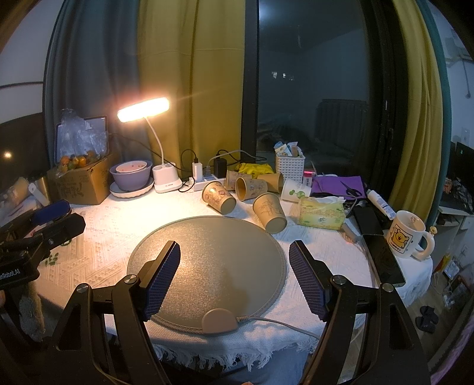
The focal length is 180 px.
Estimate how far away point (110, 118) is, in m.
0.570
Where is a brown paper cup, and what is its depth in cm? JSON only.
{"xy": [267, 207], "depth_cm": 41.6}
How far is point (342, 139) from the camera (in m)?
0.842
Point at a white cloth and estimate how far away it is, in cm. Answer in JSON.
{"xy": [96, 258], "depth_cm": 29.8}
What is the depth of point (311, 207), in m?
0.422
